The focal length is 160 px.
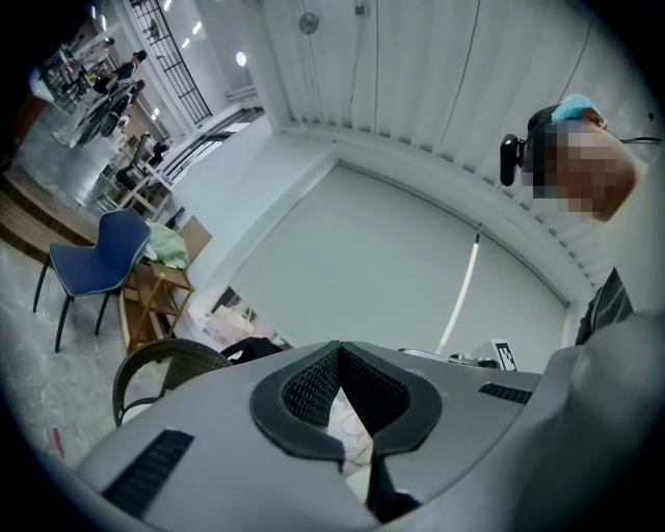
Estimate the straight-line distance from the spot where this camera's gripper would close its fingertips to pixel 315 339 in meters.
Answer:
1.066

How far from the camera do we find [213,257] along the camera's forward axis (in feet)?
3.779

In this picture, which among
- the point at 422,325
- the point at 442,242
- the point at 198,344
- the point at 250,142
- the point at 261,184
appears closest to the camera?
the point at 198,344

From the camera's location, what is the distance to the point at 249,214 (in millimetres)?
1272

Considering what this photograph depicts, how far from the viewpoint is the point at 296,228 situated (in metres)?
1.398

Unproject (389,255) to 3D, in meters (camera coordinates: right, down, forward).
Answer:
(0.417, -0.082, 1.224)

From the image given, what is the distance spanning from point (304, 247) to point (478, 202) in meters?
1.668

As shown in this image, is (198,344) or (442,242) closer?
(198,344)

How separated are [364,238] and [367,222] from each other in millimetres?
166

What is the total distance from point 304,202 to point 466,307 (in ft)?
5.670

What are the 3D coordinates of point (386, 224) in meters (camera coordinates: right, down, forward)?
(0.430, -0.357, 1.329)

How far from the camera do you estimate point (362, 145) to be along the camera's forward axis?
4.736 ft

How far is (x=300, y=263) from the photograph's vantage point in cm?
126.6

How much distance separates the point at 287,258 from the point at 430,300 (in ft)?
3.918

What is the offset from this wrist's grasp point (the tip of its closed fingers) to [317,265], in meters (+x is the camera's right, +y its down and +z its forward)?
(-0.166, -0.052, 1.136)

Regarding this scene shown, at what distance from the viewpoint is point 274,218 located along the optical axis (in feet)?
4.573

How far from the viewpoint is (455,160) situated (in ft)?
3.772

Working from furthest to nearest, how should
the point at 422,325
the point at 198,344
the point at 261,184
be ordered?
the point at 261,184
the point at 422,325
the point at 198,344

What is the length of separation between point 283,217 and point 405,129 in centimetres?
153.1

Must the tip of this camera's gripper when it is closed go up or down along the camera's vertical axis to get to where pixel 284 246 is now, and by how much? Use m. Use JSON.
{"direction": "up", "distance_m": 0.217}

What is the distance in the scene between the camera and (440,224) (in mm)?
1288

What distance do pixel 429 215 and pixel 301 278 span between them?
51.16 inches

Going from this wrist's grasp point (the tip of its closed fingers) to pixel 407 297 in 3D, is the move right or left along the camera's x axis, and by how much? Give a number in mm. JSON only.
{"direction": "right", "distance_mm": 514}

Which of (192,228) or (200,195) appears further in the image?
(200,195)

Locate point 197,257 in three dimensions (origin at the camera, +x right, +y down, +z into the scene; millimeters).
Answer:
(-1292, -76, 1178)

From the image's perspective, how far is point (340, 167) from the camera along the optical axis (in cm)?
166.9
